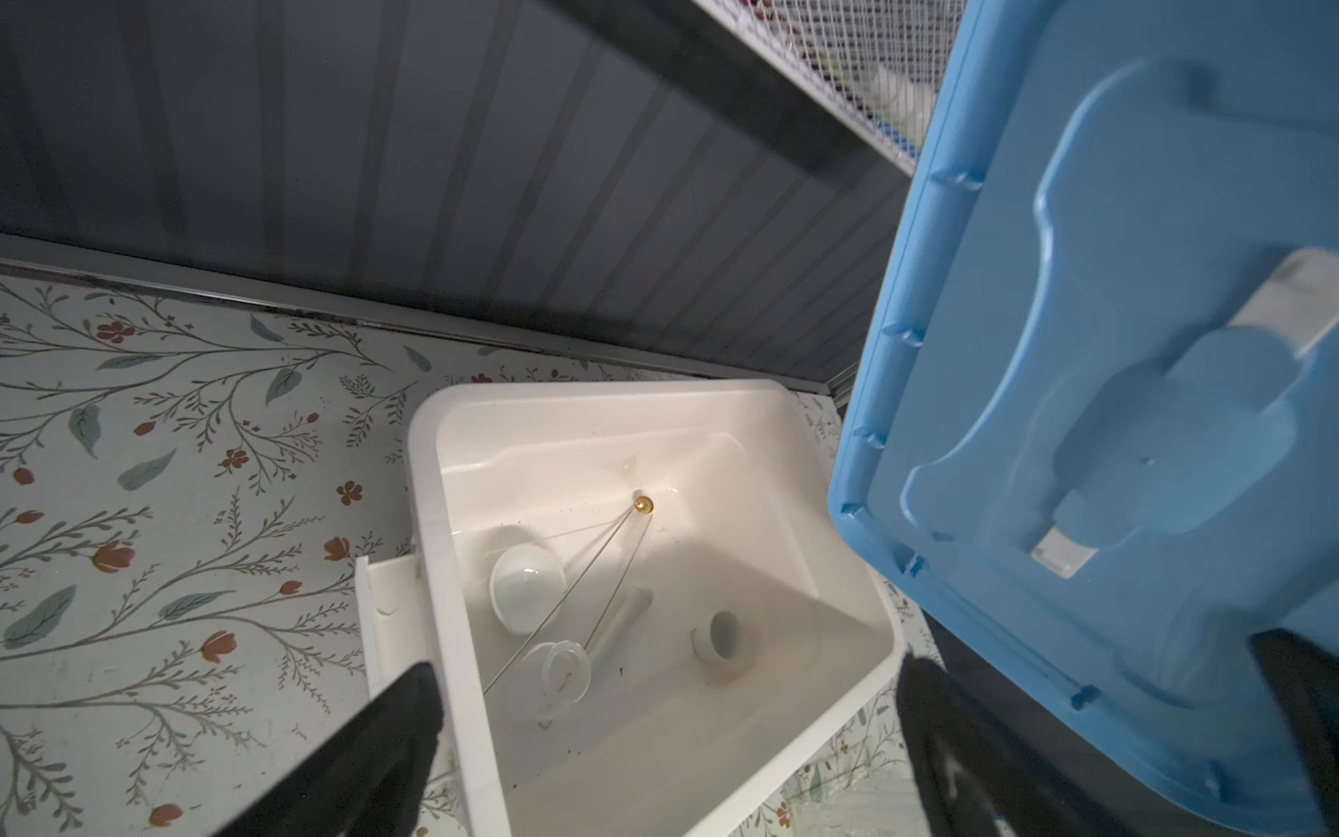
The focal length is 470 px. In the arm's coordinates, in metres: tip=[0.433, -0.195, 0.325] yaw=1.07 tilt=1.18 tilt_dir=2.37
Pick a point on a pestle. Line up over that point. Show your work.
Pestle: pixel (623, 623)
Going straight down, the gripper lands at: (479, 744)
Offset right in the picture ≈ 0.151 m
Offset up in the picture ≈ 0.102 m
Picture right, in the arm's axes = (cos(yaw), sin(yaw)) = (cos(1.07), sin(1.07)) = (0.480, 0.877)
Picture up, in the arm's axes = (-sin(yaw), cos(yaw)) = (-0.877, 0.480)
Move = offset right · picture right + offset up · picture up = 0.151 · (0.480, 0.877) + 0.102 · (-0.877, 0.480) = (-0.017, 0.181) m
Goal = tip + move = (0.433, -0.195) + (-0.017, 0.181) = (0.416, -0.014) m
Distance to move = √((-0.017)² + 0.181²) = 0.182 m
Lined up to begin with (within 0.02 m)? 0.182 ≥ 0.02, so no
